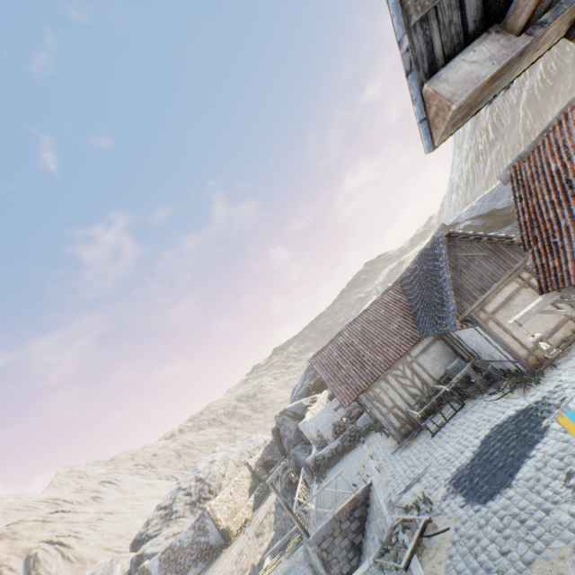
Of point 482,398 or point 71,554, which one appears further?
point 71,554

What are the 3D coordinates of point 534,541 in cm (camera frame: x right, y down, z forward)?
(494, 508, 575)

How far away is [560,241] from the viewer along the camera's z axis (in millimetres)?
6656

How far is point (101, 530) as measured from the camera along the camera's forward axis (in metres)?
49.9

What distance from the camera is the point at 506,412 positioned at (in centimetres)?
987

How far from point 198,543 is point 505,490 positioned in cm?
2520

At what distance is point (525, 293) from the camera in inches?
434

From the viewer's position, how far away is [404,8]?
158 centimetres

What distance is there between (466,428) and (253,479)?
2427 centimetres

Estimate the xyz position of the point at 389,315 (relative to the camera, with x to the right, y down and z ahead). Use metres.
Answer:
(6.05, 1.68, 17.06)

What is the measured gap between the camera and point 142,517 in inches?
2168

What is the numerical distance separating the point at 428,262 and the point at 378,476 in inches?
389

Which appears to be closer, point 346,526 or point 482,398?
point 482,398

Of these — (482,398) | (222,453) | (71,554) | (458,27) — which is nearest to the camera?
(458,27)

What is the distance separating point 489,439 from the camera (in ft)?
30.7

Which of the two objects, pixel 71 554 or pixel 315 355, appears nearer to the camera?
pixel 315 355

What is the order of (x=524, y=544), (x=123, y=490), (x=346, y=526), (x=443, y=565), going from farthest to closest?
(x=123, y=490) > (x=346, y=526) > (x=443, y=565) > (x=524, y=544)

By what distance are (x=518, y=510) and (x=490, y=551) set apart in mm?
1115

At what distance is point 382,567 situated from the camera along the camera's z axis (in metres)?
8.23

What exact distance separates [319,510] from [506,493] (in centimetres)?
892

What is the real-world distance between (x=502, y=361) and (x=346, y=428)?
1202 centimetres

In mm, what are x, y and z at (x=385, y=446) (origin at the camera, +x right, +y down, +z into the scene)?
(5232, 8433, 15289)

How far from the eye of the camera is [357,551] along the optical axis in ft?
41.9
